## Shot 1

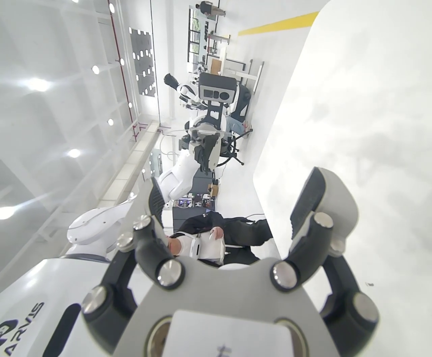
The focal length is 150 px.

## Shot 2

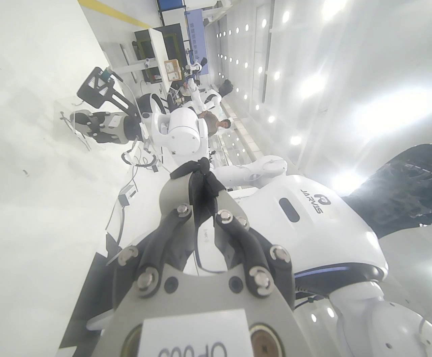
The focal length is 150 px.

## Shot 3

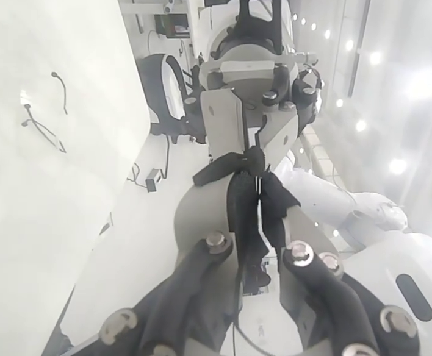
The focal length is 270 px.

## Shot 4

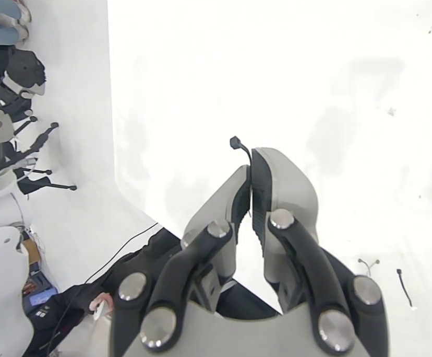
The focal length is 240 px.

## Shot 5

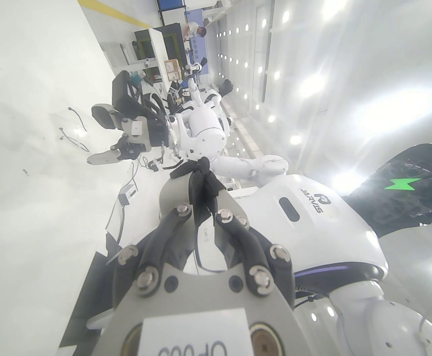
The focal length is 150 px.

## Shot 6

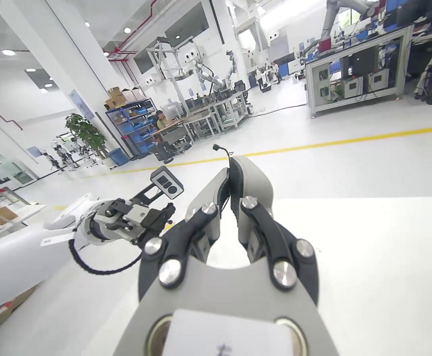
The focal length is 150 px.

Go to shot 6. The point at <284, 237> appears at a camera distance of 0.2 feet.
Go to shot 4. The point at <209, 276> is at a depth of 0.3 feet.
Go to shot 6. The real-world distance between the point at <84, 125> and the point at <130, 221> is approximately 18.8 feet.
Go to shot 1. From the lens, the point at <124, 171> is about 17.6 feet away.
